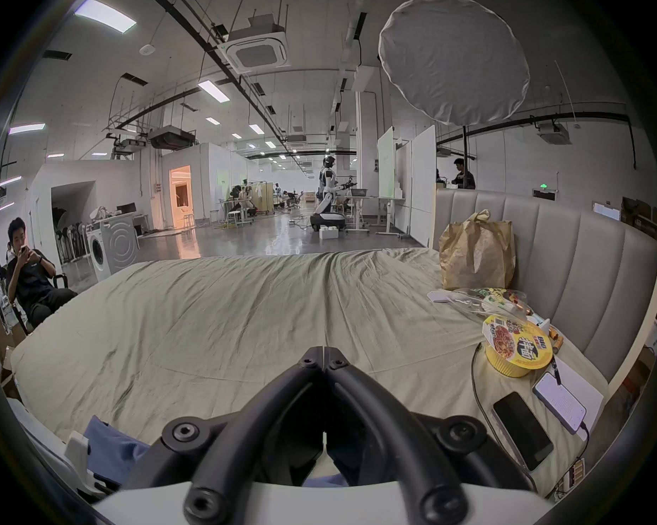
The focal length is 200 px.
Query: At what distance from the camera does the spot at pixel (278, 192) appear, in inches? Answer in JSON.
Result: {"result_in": 264.8}
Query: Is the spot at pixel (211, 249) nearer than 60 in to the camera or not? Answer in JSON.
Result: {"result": false}
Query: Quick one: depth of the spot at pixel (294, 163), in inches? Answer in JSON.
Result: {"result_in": 267.4}
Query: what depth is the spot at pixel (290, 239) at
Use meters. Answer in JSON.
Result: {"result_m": 3.707}
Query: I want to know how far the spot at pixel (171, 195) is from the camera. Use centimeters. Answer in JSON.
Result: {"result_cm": 561.5}
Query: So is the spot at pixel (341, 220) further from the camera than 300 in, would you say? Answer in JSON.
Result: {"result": false}
